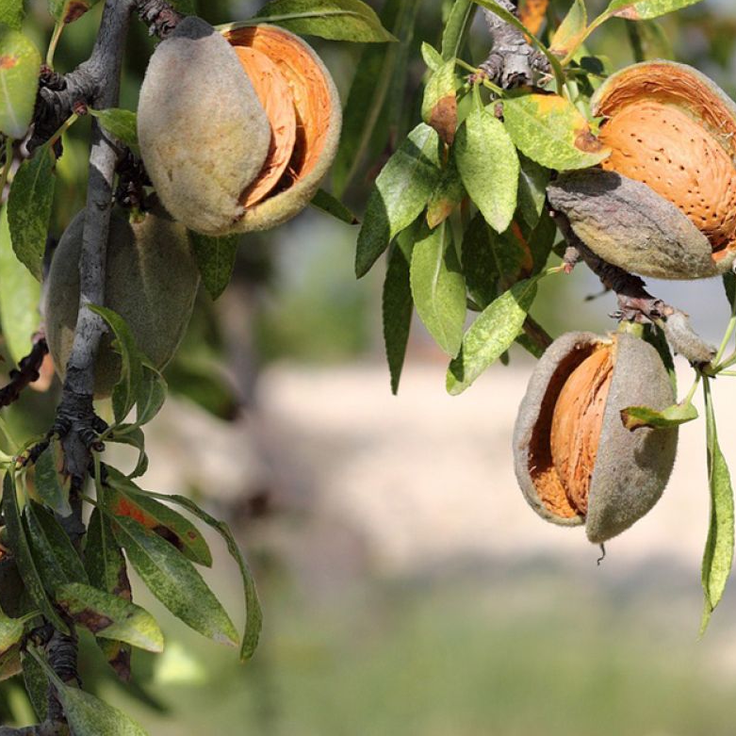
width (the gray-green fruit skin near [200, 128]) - 21 mm.
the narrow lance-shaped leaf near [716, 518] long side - 43 mm.
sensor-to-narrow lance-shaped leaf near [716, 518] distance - 347 mm.
